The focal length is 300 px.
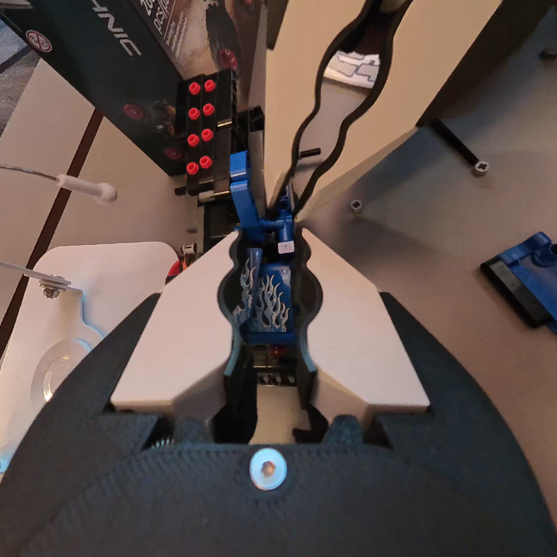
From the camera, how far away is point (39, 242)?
0.292 metres

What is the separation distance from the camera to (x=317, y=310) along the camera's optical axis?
0.089 metres

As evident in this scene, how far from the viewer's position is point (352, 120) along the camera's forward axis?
0.114 m

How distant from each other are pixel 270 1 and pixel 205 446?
0.134m

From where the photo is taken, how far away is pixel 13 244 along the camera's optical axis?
304 millimetres

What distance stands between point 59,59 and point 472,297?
0.266m

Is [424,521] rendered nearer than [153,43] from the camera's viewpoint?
Yes

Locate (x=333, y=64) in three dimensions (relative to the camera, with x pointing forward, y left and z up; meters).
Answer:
(0.233, -0.045, 0.176)

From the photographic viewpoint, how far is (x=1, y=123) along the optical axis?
5.879 ft

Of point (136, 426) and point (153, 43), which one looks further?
point (153, 43)

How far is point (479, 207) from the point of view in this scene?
0.588ft

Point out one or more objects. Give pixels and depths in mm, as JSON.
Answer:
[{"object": "blue connector", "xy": [282, 216], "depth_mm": 148}, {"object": "white plate", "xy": [101, 274], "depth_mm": 252}, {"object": "Lego model", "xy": [267, 296], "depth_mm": 146}, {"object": "black axle", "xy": [459, 148], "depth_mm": 187}, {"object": "Lego box", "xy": [147, 7], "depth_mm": 137}]

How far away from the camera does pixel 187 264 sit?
0.152 metres

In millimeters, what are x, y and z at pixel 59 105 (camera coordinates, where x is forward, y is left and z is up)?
(348, 272, 216)

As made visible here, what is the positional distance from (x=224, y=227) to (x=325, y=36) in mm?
88

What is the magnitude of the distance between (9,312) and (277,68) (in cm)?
33.0

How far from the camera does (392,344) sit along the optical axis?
0.257 feet

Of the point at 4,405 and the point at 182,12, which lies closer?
the point at 182,12
